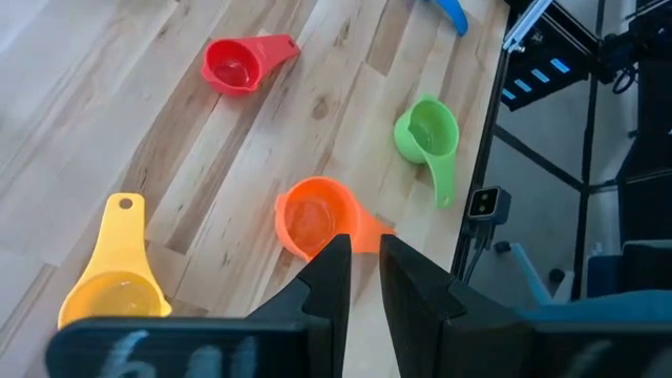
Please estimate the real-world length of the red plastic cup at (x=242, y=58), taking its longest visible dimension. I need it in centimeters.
9.0 cm
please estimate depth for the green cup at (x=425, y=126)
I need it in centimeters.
47.4 cm
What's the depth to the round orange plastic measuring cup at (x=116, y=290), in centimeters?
29.2 cm
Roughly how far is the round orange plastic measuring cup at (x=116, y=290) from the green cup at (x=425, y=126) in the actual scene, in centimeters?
40.4 cm
